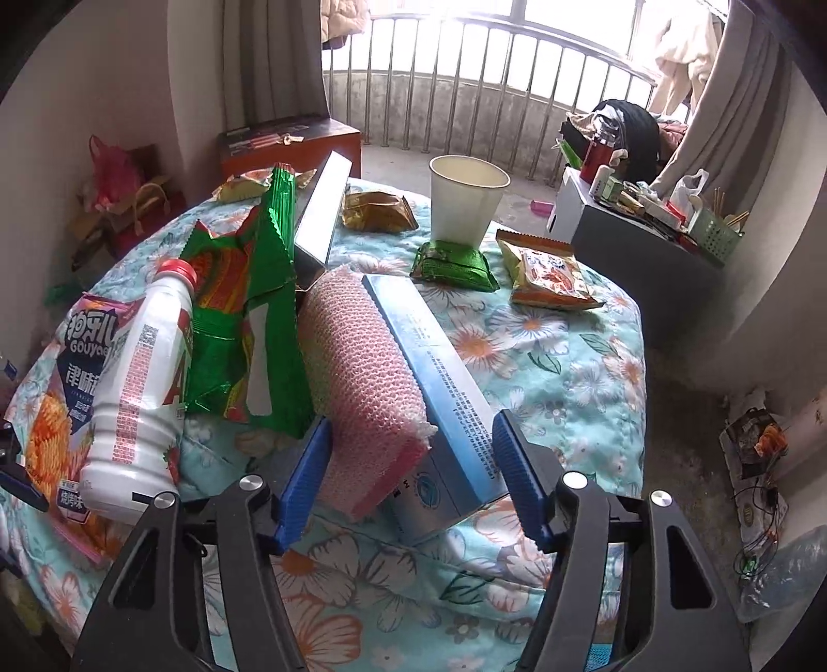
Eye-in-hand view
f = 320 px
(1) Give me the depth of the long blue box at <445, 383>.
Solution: 12.9cm
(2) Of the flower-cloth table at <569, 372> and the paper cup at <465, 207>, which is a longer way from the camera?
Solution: the paper cup
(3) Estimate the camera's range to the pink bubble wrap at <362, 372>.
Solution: 11.1cm
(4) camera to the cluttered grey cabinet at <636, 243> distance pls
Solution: 70.5cm
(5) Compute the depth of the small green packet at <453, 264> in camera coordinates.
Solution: 27.8cm
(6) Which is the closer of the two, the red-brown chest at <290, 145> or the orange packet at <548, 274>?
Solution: the orange packet
